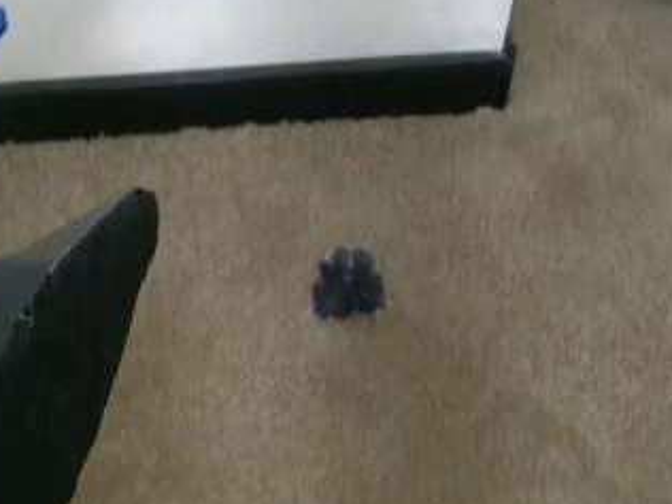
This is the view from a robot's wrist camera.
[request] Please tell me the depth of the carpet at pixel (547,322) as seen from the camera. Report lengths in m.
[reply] 0.541 m.
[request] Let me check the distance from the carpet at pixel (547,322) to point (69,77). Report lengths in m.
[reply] 0.420 m.
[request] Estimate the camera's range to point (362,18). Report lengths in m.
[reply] 0.570 m.
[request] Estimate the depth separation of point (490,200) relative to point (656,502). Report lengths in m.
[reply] 0.122 m.
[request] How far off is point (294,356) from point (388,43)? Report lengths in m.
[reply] 0.218 m.
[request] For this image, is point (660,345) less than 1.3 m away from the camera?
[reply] Yes.
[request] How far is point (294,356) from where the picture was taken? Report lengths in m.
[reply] 0.527 m.
